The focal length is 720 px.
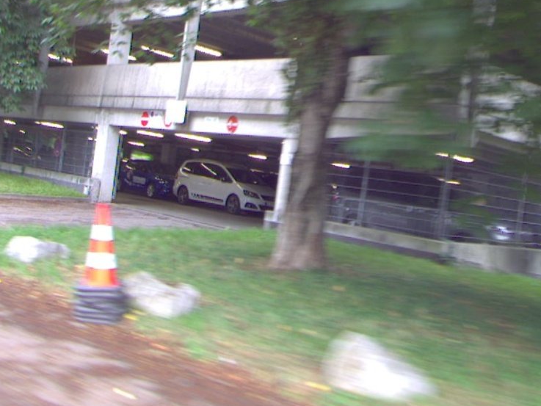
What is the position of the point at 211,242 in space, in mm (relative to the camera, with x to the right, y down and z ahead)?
(-981, 657, 12609)

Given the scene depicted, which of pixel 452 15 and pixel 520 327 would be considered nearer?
pixel 452 15

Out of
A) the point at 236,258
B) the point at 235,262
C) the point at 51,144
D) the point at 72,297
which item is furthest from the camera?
the point at 51,144

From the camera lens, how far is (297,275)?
899cm

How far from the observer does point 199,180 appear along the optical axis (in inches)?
1043

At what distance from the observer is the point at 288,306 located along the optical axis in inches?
312

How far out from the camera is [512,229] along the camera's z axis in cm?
1405

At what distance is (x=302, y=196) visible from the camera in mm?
9170

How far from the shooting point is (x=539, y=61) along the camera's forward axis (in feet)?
23.7

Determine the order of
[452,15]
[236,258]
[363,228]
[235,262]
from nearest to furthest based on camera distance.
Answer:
[452,15]
[235,262]
[236,258]
[363,228]

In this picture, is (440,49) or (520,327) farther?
(520,327)

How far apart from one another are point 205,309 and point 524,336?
3.33 metres

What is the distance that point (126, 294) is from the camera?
731cm

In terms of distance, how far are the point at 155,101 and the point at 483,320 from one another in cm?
1294

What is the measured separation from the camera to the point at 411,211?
43.2 feet

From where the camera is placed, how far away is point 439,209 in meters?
12.6

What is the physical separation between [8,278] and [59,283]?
2.55 feet

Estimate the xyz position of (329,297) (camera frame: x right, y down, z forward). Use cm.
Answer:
(70, 104, 828)

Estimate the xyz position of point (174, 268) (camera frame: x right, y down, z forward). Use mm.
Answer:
(-1217, 814, 9469)

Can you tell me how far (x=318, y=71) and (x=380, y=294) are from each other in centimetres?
281

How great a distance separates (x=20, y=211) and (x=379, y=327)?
11.3 metres

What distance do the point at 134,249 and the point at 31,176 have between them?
15.0m

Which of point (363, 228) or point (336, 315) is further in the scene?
point (363, 228)
